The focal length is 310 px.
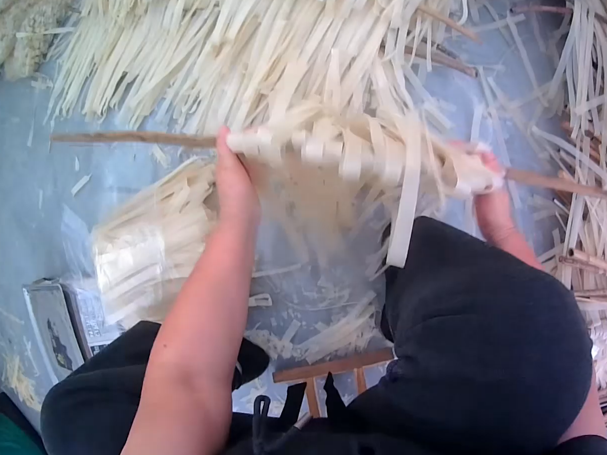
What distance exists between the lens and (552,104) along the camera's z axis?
21.00 inches

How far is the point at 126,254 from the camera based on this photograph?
0.52 meters

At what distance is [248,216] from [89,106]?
2.122 ft

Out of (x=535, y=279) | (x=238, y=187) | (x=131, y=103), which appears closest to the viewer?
(x=535, y=279)

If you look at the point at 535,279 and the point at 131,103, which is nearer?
the point at 535,279

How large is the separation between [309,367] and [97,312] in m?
0.54

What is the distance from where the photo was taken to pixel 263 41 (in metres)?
0.52

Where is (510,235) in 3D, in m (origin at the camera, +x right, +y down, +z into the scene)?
(0.264, 0.008, 0.329)

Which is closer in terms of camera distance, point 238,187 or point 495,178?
point 495,178

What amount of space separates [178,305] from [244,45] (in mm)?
507

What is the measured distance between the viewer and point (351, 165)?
0.31 meters

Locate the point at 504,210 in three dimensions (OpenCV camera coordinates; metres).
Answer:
(0.255, -0.024, 0.331)

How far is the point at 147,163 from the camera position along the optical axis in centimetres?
62.8

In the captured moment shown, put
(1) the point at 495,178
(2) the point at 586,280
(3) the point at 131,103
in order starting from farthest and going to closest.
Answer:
(3) the point at 131,103 > (2) the point at 586,280 > (1) the point at 495,178

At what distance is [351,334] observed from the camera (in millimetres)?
617

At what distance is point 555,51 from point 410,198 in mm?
731

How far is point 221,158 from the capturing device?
373 millimetres

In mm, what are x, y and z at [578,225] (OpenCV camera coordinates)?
(584, -12, 461)

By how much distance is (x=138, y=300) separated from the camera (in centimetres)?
53.9

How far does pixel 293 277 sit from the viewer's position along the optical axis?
0.62 m

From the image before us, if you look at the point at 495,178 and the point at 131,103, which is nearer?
the point at 495,178

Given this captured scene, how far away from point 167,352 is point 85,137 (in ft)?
1.31

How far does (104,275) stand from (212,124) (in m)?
0.38
